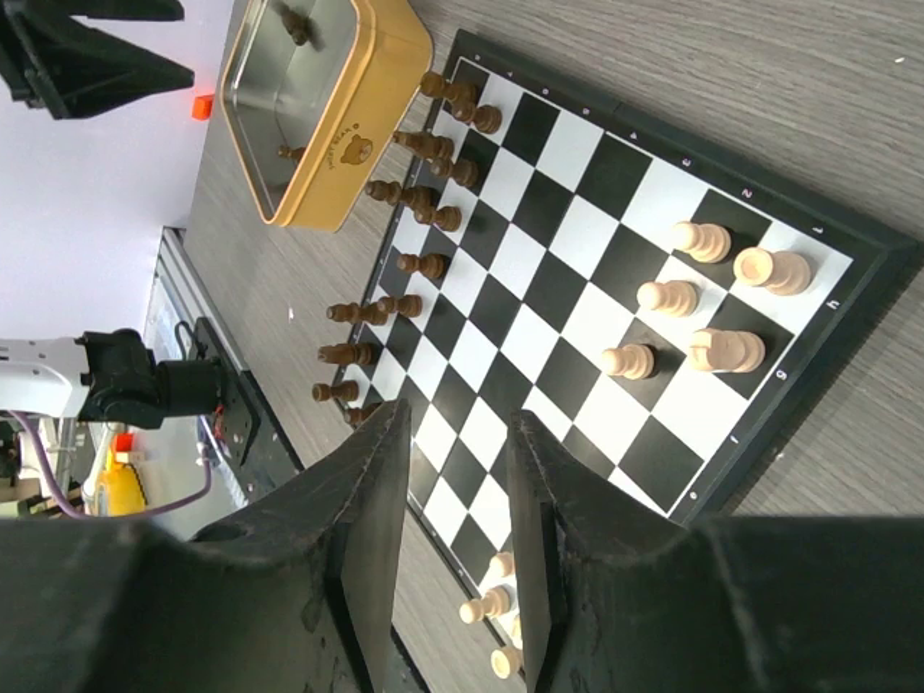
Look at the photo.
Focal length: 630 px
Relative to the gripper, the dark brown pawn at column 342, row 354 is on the left.
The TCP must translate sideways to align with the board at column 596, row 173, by 6.6 centimetres to the right.
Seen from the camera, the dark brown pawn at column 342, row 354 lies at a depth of 43.9 centimetres.
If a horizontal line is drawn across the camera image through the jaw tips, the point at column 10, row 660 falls below it.
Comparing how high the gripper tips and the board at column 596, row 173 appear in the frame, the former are lower.
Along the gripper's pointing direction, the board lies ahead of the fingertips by 17.6 centimetres.
